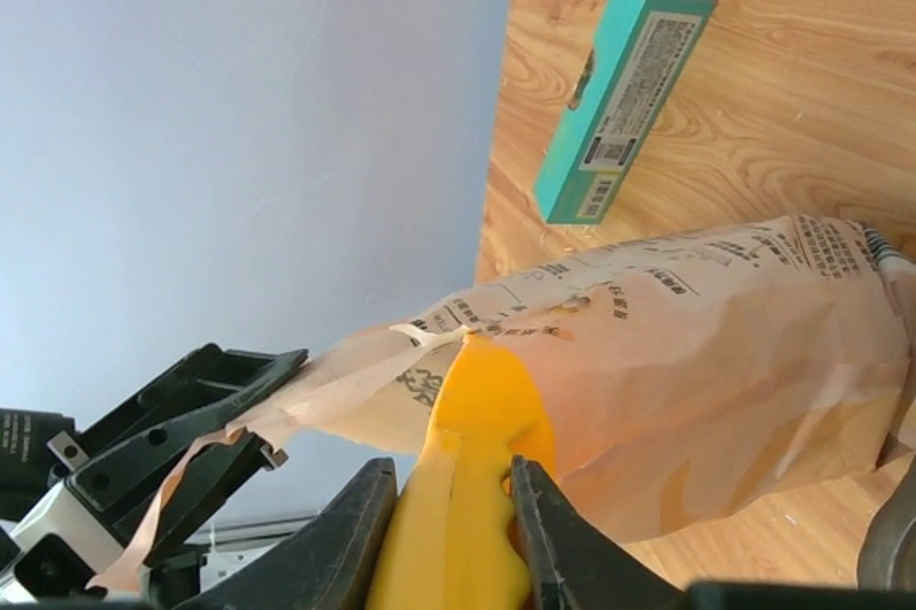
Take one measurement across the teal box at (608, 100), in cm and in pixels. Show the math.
Real size ~ 5.8 cm
Edge pixels: (577, 85), (652, 122)
Size in pixels = sqrt((652 - 577)**2 + (122 - 85)**2) = 84 px
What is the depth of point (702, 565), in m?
0.466
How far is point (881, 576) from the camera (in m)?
0.198
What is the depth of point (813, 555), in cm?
37.5
